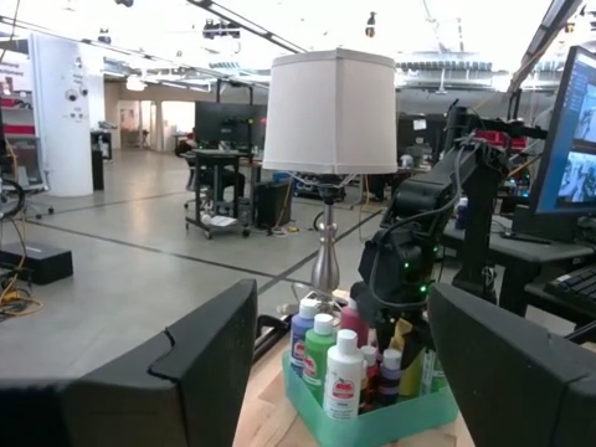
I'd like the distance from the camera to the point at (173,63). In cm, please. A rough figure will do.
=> 525
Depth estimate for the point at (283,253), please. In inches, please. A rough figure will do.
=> 130
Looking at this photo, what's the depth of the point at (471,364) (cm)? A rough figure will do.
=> 8
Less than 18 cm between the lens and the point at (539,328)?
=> yes
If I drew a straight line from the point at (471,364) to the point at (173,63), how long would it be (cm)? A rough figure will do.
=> 581
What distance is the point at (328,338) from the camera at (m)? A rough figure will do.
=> 0.54
